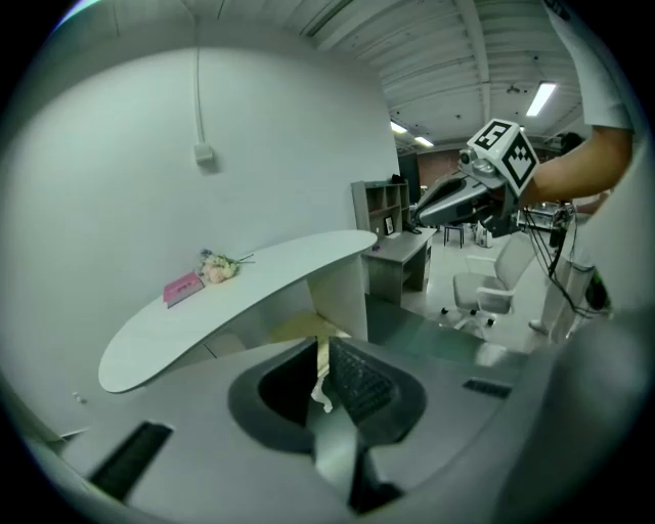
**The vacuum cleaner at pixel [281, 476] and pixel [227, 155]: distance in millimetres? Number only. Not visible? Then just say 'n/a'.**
n/a

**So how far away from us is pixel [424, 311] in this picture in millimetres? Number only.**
1419

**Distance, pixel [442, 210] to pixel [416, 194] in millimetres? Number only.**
2318

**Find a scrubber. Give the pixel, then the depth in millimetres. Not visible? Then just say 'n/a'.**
n/a

